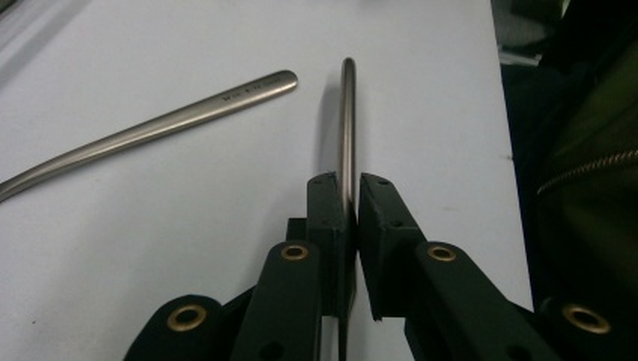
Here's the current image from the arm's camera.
Who's closer to the camera, the metal utensil handle at x=346, y=128 or the spot at pixel x=622, y=119?
Answer:
The metal utensil handle at x=346, y=128.
The spot at pixel x=333, y=334 further away than the spot at pixel x=465, y=206?
Answer:
No.
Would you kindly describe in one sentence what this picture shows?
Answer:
A dark gripper with brass-coloured joints has its fingers on either side of a slim metal handle above a white surface, with a second metal handle lying to the left and dark zipped fabric at the right.
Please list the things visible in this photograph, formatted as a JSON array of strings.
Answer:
["metal utensil handle between the gripper fingers", "metal utensil handle with small dark markings", "dark gripper with brass-coloured joints", "white surface", "dark fabric with a zip"]
What is the true 3D distance from the spot at pixel x=307, y=139 to the metal utensil handle at x=346, y=128 in millimetres?
Answer:
18 mm.
Camera-to-spot at pixel x=307, y=139 range in millimetres?
Answer:
144 mm.
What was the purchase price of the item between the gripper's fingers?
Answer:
Its purchase price cannot be determined from the photograph.
